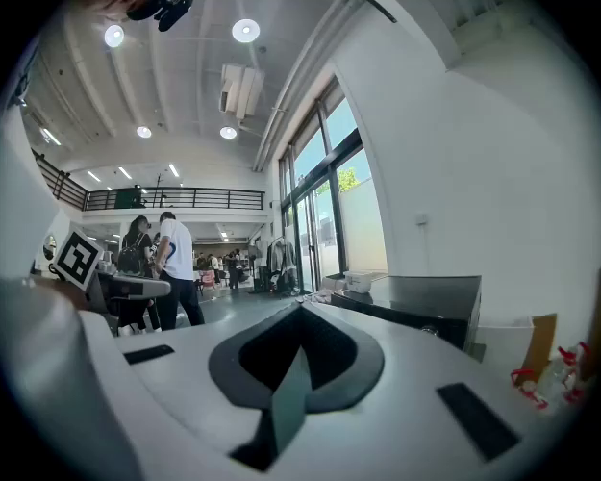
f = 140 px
Input: how far is it point (198, 219) to point (285, 98)
Report lengths in m.
Output: 4.47 m
Input: Work out which of point (285, 98) and point (198, 219) is closer to the camera.
Output: Point (285, 98)
Input: Tell me how far into the scene point (397, 220) sits, measured from the camera. Report lengths in m.
Output: 1.15 m
Input: camera distance: point (380, 239) less than point (232, 110)? Reply YES or NO.
Output: YES
Input: Let me know the depth of point (293, 147). Report lengths in m.
Output: 3.93 m
Input: Camera distance of point (339, 139), in m?
Output: 2.12 m
Input: What distance is there between point (339, 139) and point (397, 220), in m?
Output: 1.84 m
